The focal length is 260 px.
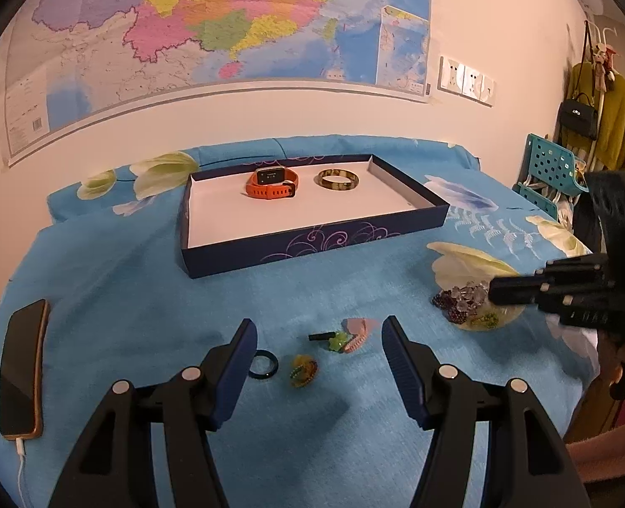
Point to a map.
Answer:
(216,41)

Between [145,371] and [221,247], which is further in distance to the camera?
[221,247]

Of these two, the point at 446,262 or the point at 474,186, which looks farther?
the point at 474,186

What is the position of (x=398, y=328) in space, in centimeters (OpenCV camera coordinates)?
(3.6, 3.2, 10.2)

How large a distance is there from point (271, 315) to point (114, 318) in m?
0.14

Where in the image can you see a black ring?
(263, 364)

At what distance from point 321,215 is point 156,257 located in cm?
18.9

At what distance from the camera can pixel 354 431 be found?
11.9 cm

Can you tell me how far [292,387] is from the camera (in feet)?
0.46

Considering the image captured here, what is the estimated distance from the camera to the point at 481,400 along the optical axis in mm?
60

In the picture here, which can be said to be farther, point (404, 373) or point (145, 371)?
point (145, 371)

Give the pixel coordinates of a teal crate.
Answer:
(553, 165)

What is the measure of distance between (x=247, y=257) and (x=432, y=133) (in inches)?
21.95

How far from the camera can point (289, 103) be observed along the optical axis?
0.40 meters

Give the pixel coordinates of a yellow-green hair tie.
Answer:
(303, 369)

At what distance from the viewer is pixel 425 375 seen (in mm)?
73

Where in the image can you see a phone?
[22,369]

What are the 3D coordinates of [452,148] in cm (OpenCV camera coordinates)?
(36.4, -27.6, 55.9)

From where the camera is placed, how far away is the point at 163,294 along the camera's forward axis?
0.19 meters

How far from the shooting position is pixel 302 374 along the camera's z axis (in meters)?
0.14

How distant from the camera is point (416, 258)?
246 millimetres

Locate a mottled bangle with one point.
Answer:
(338,179)

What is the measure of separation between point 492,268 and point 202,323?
0.29 metres
